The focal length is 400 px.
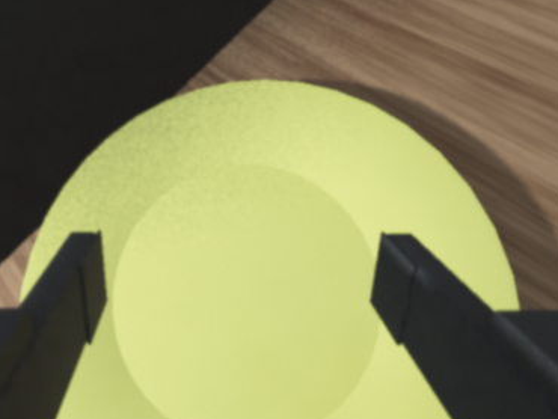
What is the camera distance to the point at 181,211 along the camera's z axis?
247 mm

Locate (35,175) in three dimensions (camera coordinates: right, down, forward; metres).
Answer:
(-0.386, -0.053, 0.575)

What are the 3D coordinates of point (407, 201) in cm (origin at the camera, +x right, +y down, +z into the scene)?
(6.5, -0.6, 23.0)

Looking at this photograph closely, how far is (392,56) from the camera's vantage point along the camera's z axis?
0.275m

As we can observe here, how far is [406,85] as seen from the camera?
0.267m

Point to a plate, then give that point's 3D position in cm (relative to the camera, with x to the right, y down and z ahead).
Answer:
(261,323), at (-1.1, 6.0, 22.3)

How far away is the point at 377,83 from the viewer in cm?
26.9

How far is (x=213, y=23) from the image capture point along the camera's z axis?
26.72 inches

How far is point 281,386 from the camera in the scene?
0.212 metres

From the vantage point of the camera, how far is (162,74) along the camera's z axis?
2.158 ft

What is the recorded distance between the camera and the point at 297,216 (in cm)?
24.0
